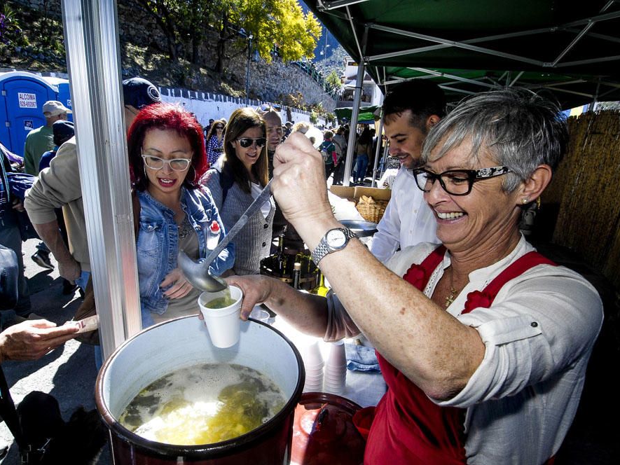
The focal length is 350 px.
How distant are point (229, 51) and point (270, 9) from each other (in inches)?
212

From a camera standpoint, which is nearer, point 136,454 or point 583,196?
point 136,454

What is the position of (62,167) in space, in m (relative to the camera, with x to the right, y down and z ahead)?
(-1.46, -0.38, 2.00)

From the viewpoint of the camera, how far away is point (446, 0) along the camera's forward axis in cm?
349

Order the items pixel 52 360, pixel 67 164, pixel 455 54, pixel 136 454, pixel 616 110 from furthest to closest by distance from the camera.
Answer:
pixel 616 110
pixel 455 54
pixel 52 360
pixel 67 164
pixel 136 454

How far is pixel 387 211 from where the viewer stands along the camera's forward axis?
2.98 m

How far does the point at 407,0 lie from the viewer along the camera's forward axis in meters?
3.57

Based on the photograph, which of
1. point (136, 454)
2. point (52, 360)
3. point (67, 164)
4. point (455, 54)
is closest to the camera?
point (136, 454)

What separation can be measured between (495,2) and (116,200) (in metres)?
4.05

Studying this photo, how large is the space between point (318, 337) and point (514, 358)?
0.95 meters

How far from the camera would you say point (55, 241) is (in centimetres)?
230

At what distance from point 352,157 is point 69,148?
4.70 metres

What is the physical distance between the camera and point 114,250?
99cm

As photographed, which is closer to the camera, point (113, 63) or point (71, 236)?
point (113, 63)

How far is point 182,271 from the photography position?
46.8 inches

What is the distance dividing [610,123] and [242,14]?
3241 centimetres

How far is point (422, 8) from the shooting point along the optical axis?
3772 millimetres

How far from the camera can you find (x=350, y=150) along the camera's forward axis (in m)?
6.01

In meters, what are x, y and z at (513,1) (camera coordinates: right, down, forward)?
(1.92, -2.20, 3.36)

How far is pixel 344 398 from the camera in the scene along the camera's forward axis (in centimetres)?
138

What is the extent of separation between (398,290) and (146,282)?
1521 mm

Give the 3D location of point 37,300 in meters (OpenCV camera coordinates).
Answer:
(-3.21, 0.80, 3.98)

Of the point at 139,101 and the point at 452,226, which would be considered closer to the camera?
the point at 452,226
